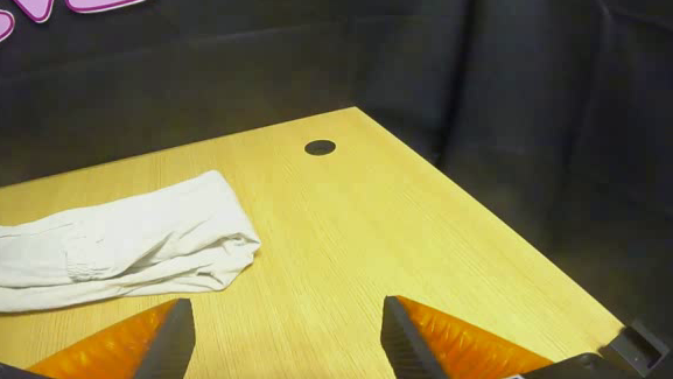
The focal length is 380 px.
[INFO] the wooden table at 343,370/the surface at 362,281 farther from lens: The surface at 362,281.
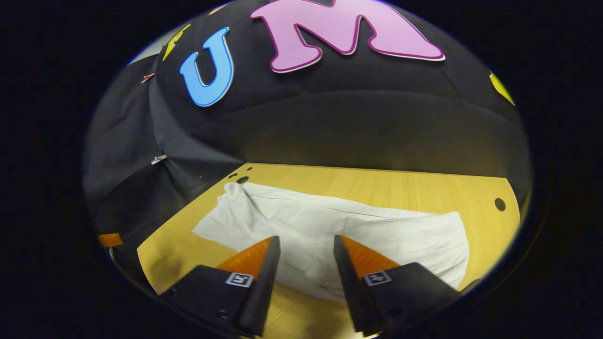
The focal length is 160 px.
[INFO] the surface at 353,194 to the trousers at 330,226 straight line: 5.2 inches.
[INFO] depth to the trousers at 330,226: 10.6 inches.
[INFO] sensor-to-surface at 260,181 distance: 20.3 inches.
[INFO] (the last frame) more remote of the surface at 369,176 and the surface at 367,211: The surface at 369,176.
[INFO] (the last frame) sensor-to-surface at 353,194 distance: 14.3 inches.
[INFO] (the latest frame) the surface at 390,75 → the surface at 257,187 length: 19.5 inches.
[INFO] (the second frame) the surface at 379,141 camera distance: 13.2 inches.
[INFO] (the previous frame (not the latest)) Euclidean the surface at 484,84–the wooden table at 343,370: 28.1 inches.
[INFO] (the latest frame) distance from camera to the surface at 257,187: 18.2 inches.
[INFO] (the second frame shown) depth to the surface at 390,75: 7.9 inches.
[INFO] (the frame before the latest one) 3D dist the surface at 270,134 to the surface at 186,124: 6.8 inches.
